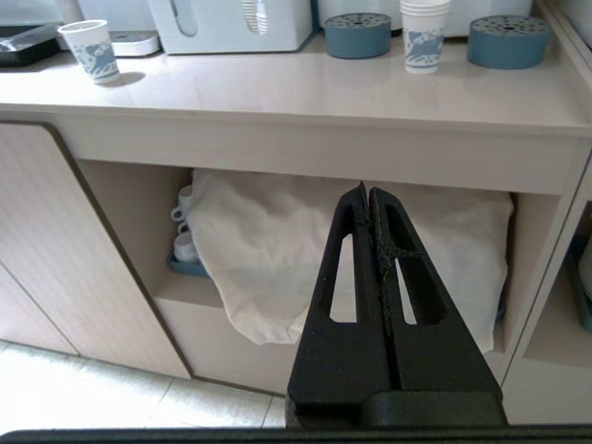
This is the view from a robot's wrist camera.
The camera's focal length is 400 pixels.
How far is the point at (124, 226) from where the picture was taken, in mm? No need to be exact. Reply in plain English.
It's roughly 888 mm from the lens.
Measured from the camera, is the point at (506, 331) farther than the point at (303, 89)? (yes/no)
yes
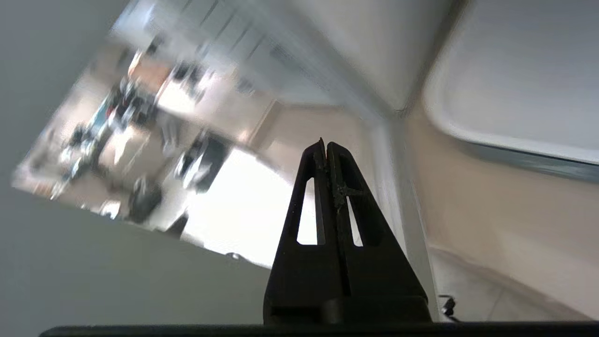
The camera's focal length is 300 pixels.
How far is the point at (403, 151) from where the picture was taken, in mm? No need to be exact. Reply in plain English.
It's roughly 510 mm from the lens.
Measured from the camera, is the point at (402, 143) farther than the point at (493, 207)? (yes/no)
yes
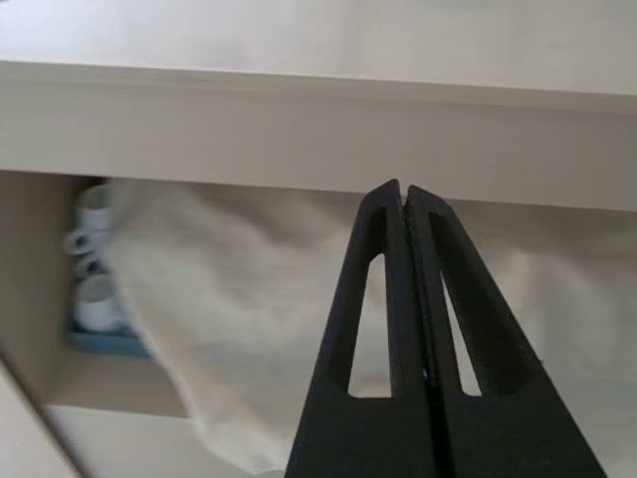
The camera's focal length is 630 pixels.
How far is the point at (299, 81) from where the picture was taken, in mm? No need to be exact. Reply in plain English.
It's roughly 417 mm from the lens.
